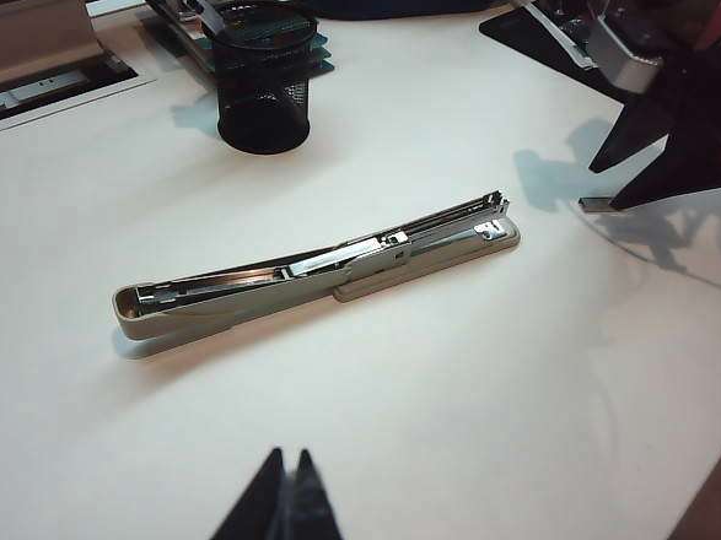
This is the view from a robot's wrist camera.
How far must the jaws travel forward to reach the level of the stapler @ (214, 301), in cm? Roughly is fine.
about 21 cm
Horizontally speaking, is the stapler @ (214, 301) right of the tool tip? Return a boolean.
false
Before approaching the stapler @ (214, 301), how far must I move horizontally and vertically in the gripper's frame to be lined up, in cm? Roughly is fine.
7 cm left, 11 cm down
